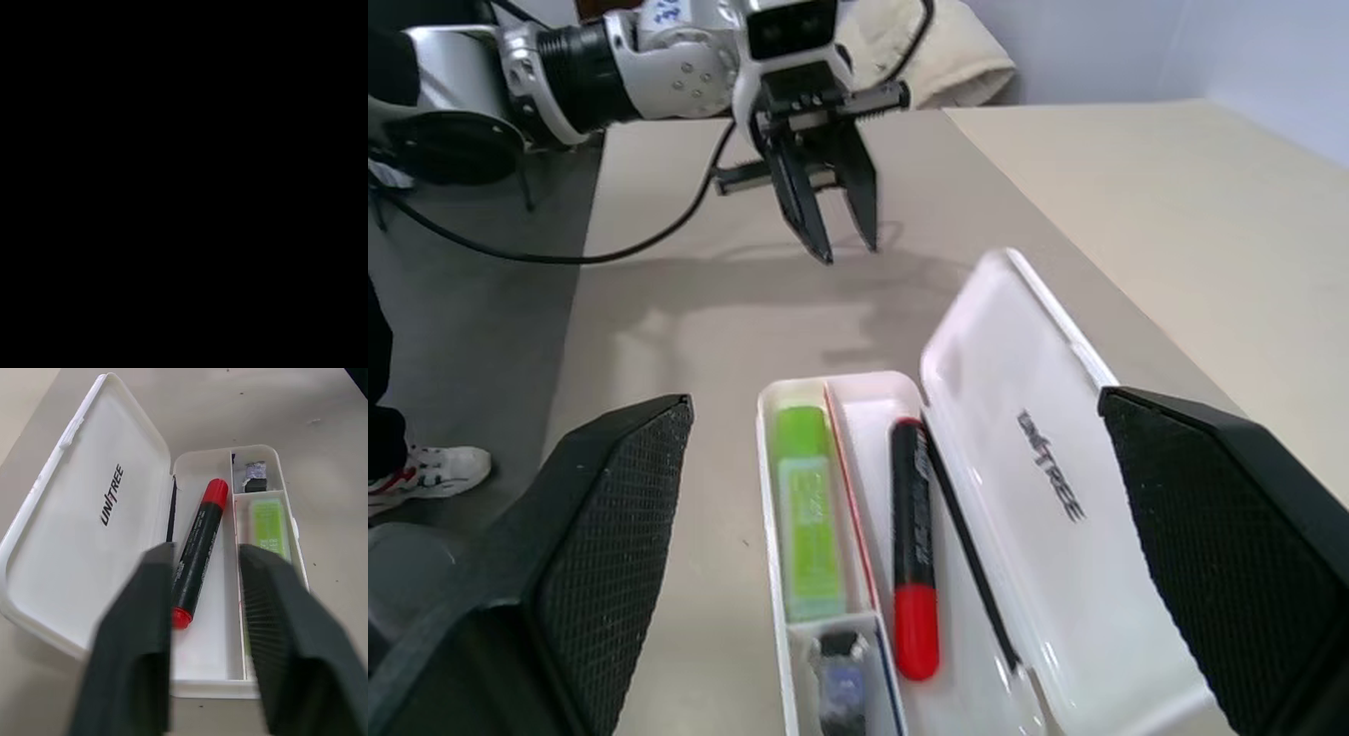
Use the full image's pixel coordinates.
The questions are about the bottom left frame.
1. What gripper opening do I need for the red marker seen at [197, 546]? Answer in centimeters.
1.8 centimeters
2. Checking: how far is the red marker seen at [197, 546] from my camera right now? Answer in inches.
8.8 inches
